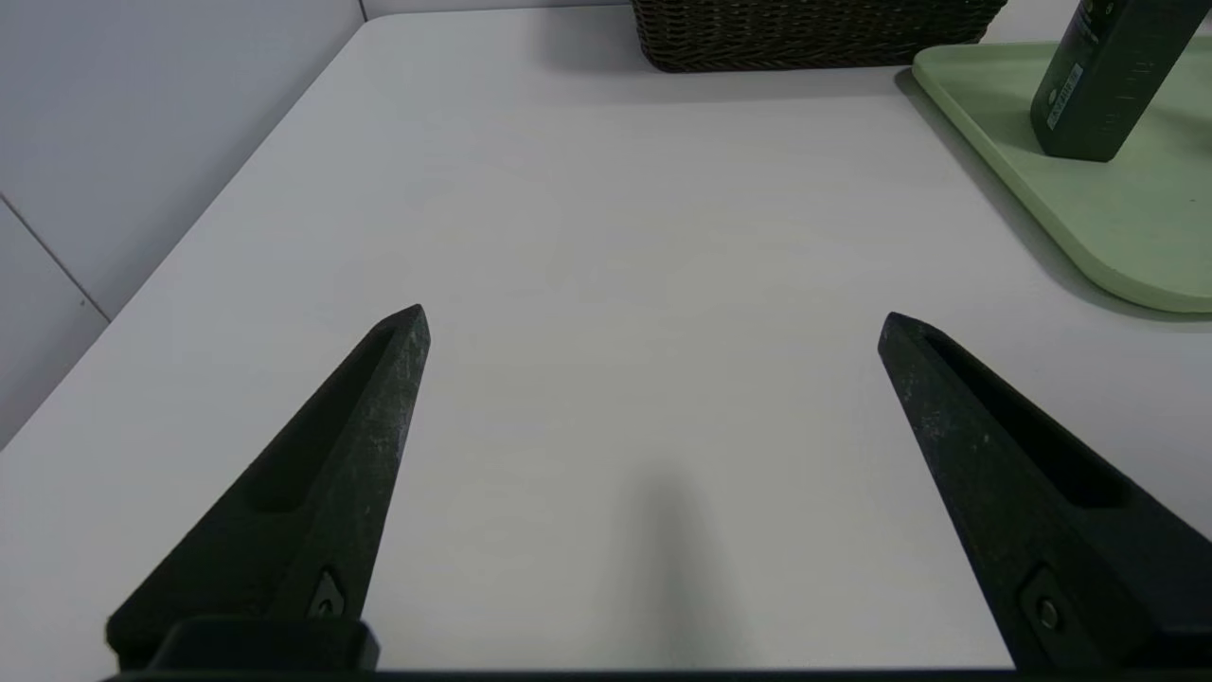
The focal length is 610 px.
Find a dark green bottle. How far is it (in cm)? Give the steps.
Pixel: (1098, 80)
Edges: (1064, 35), (1154, 94)
Apparent span = √((1154 − 1064)² + (94 − 35)²) = 108 px
Actual span ≈ 5.4 cm
Depth = focal length × actual span / apparent span = 610 × 5.4 / 108 = 30.5 cm
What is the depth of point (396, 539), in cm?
19.3
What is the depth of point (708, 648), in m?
0.166
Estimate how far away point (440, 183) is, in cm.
35.0
